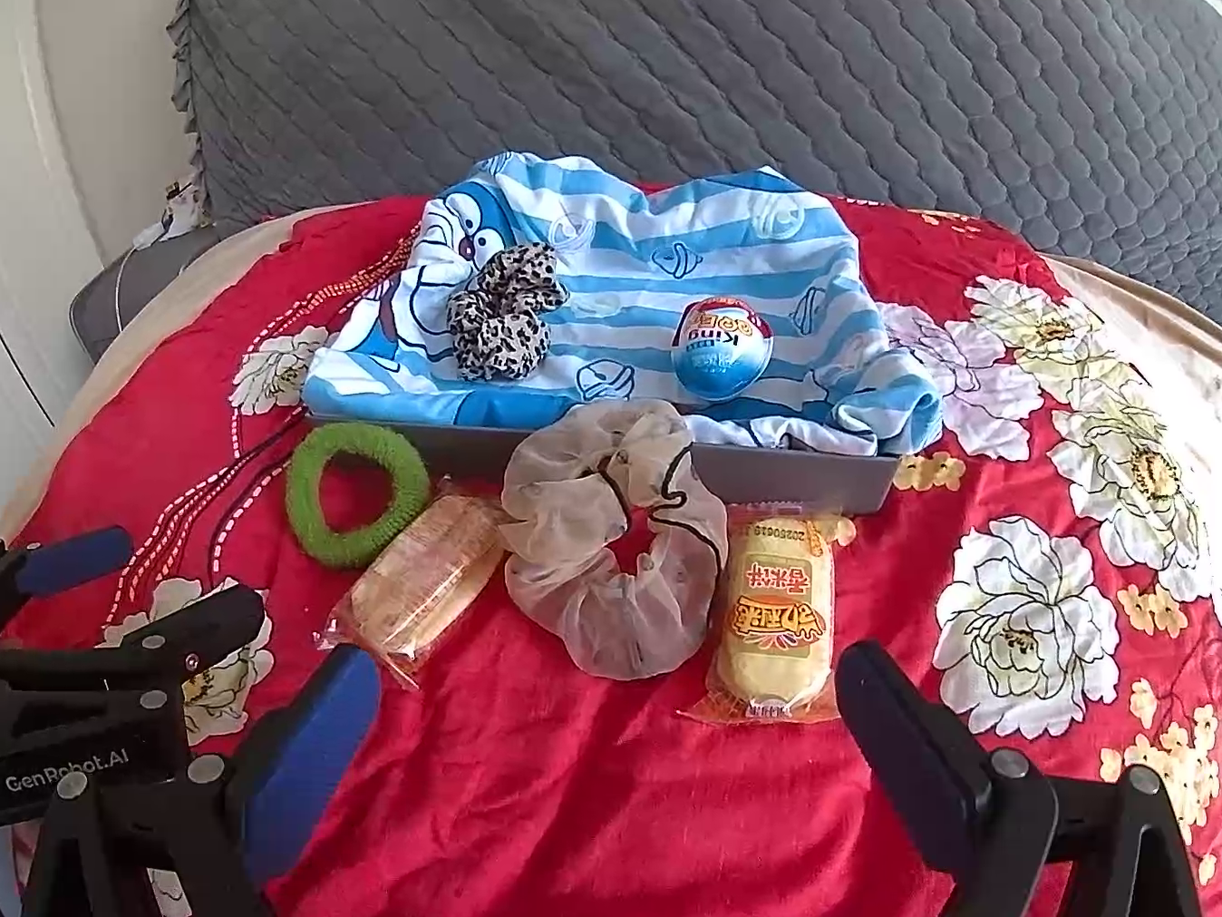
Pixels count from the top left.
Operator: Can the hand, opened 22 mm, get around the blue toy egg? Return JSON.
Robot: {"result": false}
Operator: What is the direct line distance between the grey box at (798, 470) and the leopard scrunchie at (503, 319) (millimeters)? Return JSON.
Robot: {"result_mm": 187}
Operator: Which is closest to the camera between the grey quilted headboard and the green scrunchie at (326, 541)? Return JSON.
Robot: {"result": "green scrunchie"}
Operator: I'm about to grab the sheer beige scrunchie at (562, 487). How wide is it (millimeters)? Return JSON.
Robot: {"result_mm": 82}
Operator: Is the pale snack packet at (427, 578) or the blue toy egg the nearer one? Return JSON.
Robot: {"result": "pale snack packet"}
